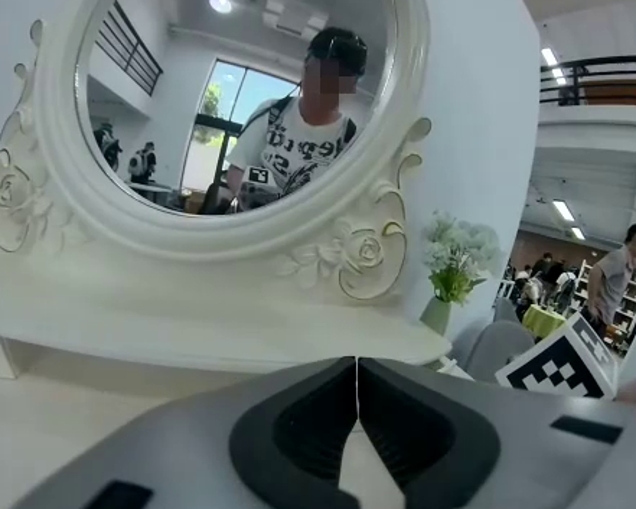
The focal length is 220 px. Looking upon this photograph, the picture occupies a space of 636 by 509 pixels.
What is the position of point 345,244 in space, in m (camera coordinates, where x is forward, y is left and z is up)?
(0.304, -0.038, 0.014)

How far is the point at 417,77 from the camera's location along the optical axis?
0.251 m

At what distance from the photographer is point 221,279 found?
0.274 meters

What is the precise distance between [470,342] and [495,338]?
0.272ft

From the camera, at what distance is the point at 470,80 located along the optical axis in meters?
0.321

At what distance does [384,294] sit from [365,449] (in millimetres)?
231

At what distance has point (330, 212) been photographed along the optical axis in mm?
279

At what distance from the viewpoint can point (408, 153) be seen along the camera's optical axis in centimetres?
28.9

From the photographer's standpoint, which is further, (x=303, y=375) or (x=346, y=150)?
(x=346, y=150)

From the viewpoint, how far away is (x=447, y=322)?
1.183ft

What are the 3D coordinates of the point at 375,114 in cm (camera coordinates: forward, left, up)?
(26.4, -7.4, 19.6)

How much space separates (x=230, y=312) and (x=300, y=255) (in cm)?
11.5

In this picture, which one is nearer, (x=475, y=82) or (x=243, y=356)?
(x=243, y=356)

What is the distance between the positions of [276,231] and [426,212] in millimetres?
274

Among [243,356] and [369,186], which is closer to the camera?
[243,356]

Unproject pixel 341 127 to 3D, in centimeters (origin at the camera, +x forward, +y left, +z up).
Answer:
(27.4, -2.7, 17.5)

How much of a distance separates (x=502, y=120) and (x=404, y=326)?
595 millimetres

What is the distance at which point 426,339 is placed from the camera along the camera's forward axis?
278 mm

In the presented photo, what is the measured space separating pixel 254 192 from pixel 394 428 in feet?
0.896

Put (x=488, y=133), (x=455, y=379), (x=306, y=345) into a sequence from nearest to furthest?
(x=455, y=379) < (x=306, y=345) < (x=488, y=133)

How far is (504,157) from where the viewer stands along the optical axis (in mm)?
434

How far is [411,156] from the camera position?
0.289 m

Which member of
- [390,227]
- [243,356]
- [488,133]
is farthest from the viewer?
[488,133]
